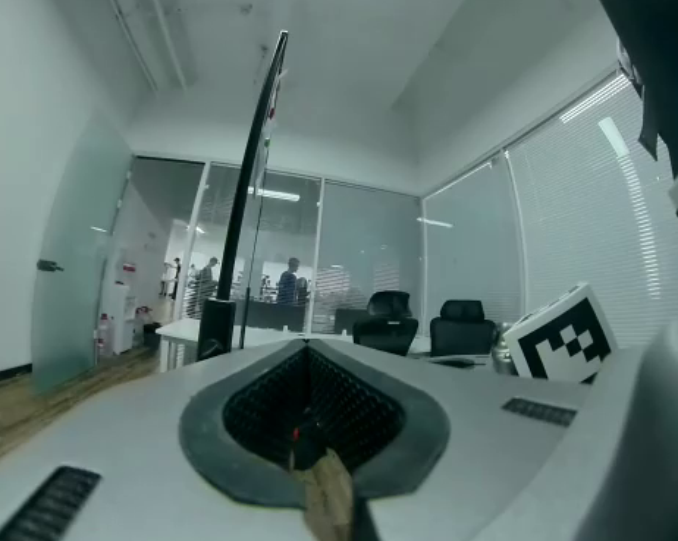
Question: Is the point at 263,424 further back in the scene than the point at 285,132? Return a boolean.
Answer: False

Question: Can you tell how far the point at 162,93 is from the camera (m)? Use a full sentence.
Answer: The point at 162,93 has a depth from the camera of 1.61 m.

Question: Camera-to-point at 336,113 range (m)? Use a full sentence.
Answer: From the viewpoint of this photo, the point at 336,113 is 2.21 m away.

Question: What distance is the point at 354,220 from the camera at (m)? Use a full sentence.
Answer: The camera's distance to the point at 354,220 comes out to 2.24 m.

